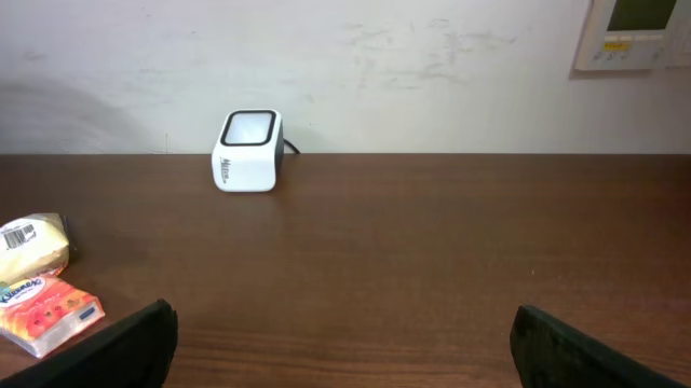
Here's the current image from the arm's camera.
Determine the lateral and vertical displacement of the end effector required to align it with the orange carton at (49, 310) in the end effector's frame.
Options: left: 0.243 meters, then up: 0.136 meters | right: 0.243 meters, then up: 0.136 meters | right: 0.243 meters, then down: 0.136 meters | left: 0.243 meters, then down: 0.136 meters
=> left: 0.243 meters, then down: 0.136 meters
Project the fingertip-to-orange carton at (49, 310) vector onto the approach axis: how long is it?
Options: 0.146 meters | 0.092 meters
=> 0.146 meters
